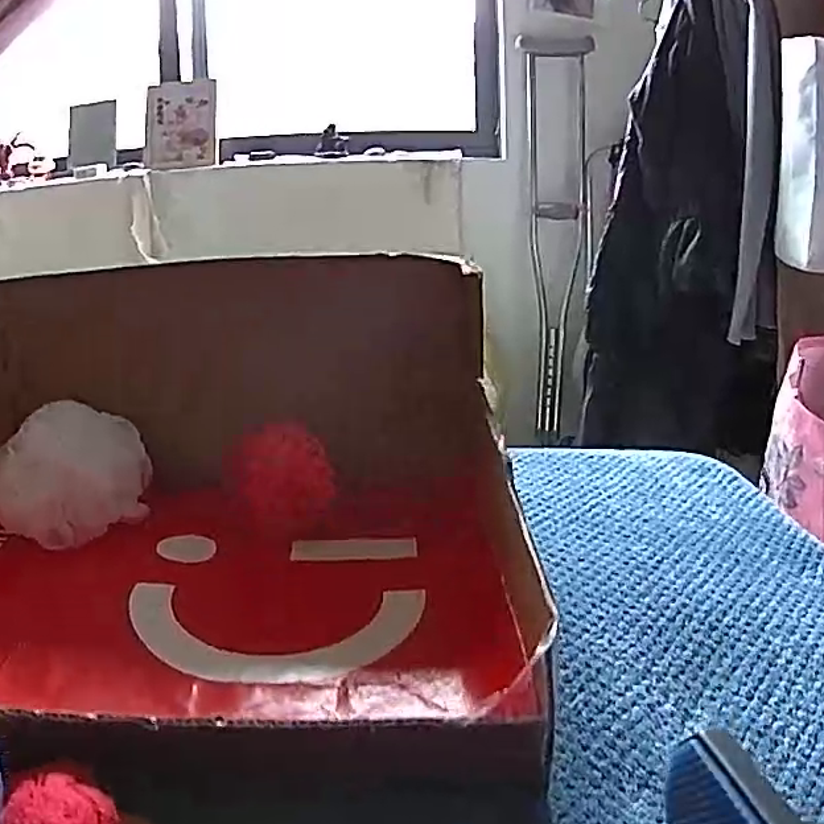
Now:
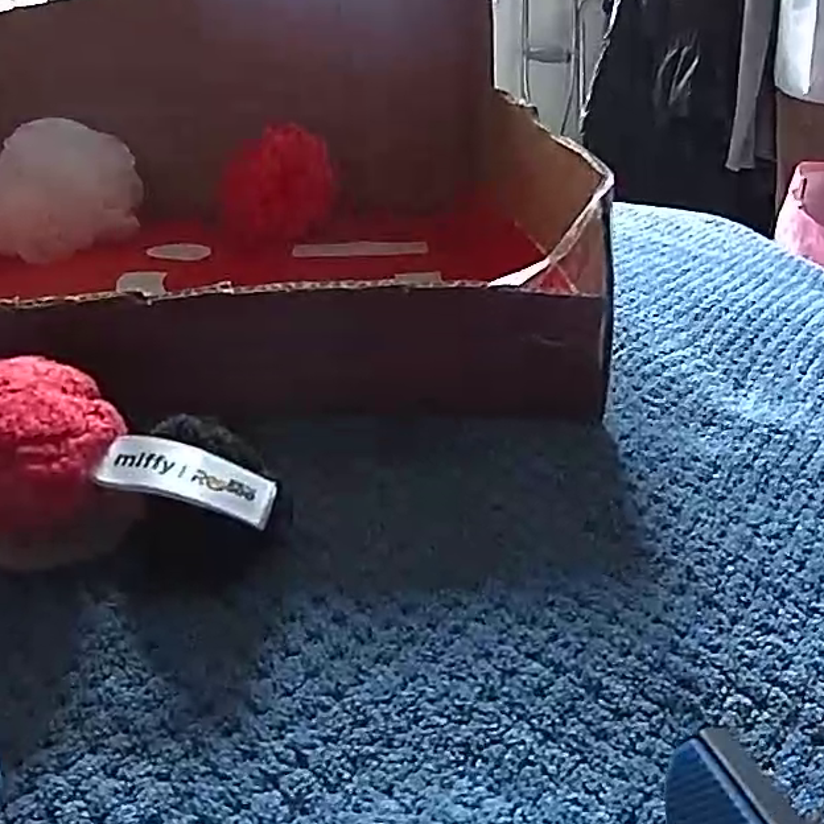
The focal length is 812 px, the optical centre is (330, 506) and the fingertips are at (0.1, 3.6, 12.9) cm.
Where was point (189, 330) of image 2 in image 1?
[192, 742]
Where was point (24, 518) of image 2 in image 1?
out of view
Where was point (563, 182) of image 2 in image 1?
[526, 588]
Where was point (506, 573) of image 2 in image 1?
out of view
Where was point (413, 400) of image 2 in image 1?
[382, 789]
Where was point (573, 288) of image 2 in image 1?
[520, 715]
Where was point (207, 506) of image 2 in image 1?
out of view
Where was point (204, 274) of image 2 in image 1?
[210, 578]
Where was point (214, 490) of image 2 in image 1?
out of view
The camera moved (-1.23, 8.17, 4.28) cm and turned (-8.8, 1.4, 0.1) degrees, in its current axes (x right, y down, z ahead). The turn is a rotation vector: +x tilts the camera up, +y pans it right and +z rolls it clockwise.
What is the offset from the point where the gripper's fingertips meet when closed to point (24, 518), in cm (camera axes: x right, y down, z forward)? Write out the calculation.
Match in image 1: out of view, so can't triangulate
Depth ≈ 14.8 cm
Right of the camera ≈ -5.9 cm
Down from the camera ≈ 0.2 cm
From the fingertips = (right, down, depth) - fingertips = (-5.9, 0.2, 14.8) - (0.1, 3.6, 12.9) = (-6.0, -3.4, 1.9) cm
Between the fingers? no
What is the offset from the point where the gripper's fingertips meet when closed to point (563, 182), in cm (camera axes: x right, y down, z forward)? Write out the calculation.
Match in image 1: (526, 588)
Lens distortion: too large to triangulate
Depth ≈ 23.2 cm
Right of the camera ≈ 7.3 cm
Down from the camera ≈ -10.1 cm
From the fingertips = (right, down, depth) - fingertips = (7.3, -10.1, 23.2) - (0.1, 3.6, 12.9) = (7.2, -13.7, 10.3) cm
Between the fingers? no
